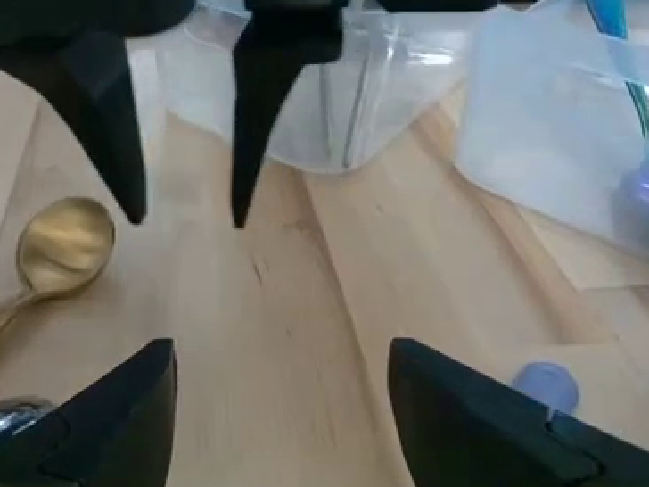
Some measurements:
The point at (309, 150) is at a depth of 27.5 centimeters.
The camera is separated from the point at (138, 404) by 7.3 centimeters.
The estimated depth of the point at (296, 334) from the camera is 20.9 centimeters.
